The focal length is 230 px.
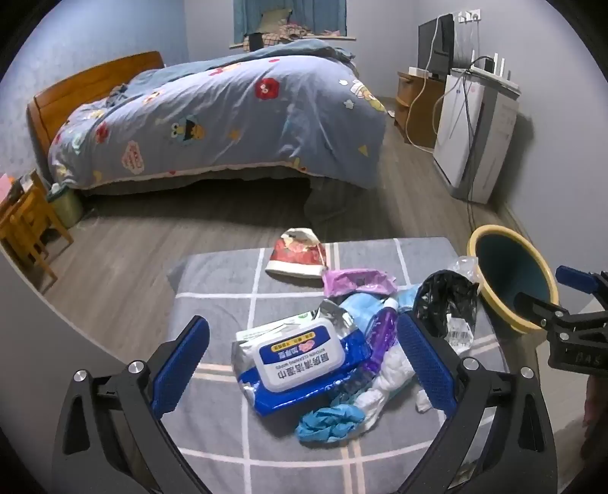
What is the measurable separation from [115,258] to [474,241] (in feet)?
3.872

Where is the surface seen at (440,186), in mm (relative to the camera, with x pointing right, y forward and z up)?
(696, 1015, 332)

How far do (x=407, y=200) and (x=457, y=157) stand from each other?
13.93 inches

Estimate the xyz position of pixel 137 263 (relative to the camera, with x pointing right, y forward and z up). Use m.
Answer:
(-0.627, 0.720, -0.045)

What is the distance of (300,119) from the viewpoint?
59.0 cm

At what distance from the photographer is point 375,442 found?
20.0 centimetres

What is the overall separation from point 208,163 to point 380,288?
2.312ft

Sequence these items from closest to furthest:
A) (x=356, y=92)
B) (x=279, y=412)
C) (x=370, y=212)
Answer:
(x=279, y=412), (x=356, y=92), (x=370, y=212)

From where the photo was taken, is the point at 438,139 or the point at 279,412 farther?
the point at 438,139

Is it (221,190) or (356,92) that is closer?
(356,92)

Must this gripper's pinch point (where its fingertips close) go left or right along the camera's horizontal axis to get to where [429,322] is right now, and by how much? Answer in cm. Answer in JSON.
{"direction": "right", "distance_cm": 15.5}

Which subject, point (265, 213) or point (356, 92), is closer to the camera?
point (356, 92)

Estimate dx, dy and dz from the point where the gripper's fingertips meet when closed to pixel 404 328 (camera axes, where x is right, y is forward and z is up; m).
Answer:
(0.048, -0.030, -0.002)

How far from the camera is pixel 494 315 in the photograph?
29.7cm

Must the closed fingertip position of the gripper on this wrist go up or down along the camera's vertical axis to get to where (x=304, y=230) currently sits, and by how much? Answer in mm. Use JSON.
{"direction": "up", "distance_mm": 69}

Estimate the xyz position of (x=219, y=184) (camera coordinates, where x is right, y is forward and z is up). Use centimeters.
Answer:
(-40.9, 104.7, 32.1)

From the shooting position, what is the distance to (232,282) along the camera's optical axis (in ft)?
1.232

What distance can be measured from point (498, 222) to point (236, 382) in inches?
46.96

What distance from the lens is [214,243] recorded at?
2.531ft

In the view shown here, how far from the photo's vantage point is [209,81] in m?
0.597

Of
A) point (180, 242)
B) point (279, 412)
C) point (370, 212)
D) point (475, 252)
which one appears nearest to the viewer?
point (279, 412)

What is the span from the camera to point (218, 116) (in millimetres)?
630

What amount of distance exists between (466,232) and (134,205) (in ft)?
5.177

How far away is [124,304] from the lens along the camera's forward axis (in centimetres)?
59.4

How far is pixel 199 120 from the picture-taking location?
2.119 ft

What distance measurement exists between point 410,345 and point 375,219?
2.596 feet

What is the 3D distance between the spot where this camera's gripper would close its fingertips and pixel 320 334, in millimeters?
137
